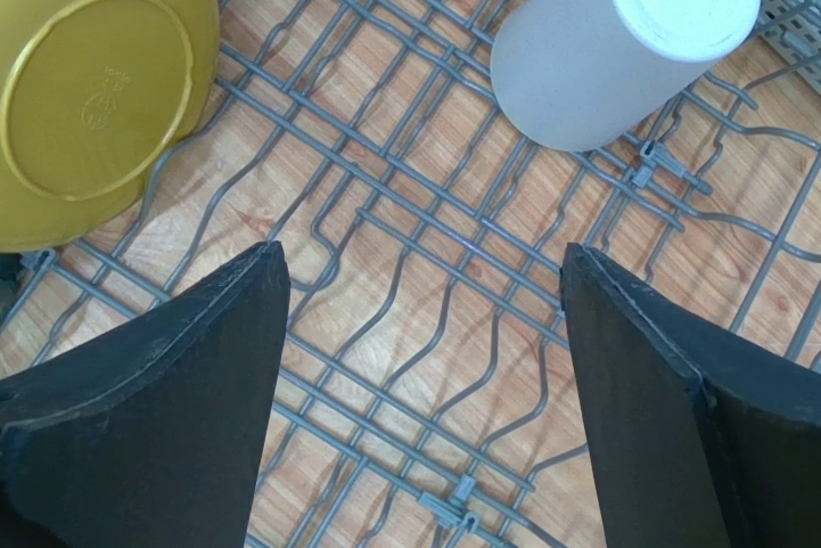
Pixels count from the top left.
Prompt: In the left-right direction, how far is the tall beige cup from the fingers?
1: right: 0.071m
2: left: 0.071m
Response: 1

